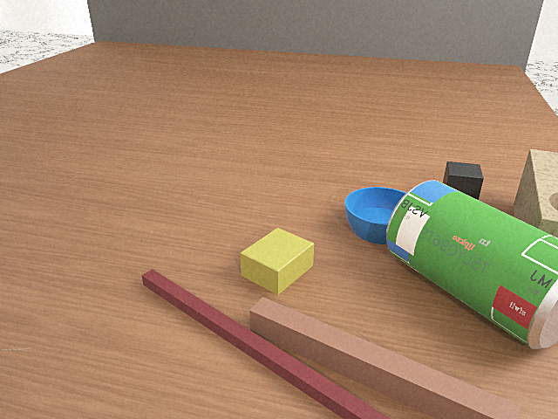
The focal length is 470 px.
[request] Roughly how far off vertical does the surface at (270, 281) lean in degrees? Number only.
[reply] 0
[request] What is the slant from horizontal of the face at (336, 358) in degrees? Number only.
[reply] 90
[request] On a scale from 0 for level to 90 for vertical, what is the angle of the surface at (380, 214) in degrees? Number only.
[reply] 0
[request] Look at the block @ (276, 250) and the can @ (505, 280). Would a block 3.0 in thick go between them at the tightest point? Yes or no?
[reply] No.
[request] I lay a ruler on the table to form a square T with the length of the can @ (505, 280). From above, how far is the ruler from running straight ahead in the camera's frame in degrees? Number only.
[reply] 56
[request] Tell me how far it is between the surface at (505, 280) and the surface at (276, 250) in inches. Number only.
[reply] 6.0
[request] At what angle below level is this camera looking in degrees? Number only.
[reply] 30
